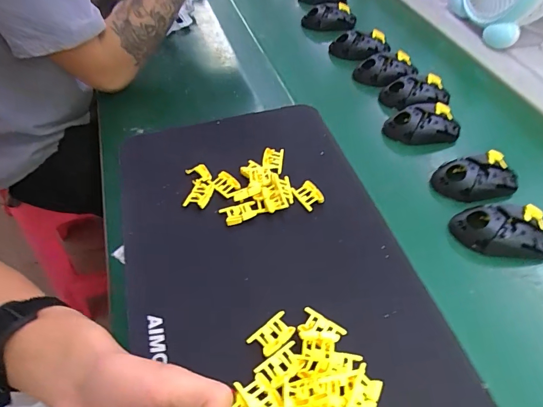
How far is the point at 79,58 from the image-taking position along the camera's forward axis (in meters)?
0.550

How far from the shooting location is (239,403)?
1.060ft

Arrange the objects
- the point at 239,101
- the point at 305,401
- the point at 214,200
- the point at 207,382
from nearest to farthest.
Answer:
1. the point at 207,382
2. the point at 305,401
3. the point at 214,200
4. the point at 239,101

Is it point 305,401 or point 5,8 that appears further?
point 5,8

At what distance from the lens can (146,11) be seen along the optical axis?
56.5 cm

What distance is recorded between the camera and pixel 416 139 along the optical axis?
1.877 feet

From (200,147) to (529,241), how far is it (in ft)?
1.431

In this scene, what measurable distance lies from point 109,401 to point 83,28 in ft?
1.628

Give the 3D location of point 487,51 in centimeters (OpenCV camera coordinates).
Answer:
(46.5, -32.7, 78.9)

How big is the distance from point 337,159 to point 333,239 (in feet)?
0.435

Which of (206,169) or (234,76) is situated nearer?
(206,169)

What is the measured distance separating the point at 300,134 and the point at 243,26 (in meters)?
0.391

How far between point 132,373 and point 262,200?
0.891 ft

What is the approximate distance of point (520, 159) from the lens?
25.00 inches

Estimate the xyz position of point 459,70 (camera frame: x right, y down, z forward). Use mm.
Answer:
(437, -309, 850)

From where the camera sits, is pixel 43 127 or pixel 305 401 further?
pixel 43 127

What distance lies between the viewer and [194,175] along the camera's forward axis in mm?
507

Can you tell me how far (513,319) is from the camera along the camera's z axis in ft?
1.563

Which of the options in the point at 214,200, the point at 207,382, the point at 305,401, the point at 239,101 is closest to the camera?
the point at 207,382

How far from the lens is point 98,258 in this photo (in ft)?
4.128

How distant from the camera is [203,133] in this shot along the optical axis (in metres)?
0.567

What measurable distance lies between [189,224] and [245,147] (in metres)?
0.147

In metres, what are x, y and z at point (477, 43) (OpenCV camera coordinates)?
(0.456, -0.353, 0.807)
